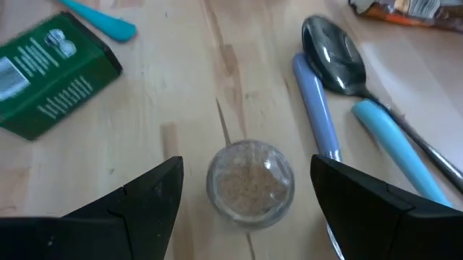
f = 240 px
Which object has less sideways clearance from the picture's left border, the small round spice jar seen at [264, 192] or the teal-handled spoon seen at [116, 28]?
the teal-handled spoon

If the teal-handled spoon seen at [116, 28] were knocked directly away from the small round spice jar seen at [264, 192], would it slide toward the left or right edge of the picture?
left

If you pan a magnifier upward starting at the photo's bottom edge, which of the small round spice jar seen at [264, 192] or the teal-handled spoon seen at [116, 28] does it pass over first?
the small round spice jar

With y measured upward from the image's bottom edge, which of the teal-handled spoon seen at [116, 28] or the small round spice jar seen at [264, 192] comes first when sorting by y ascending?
the small round spice jar

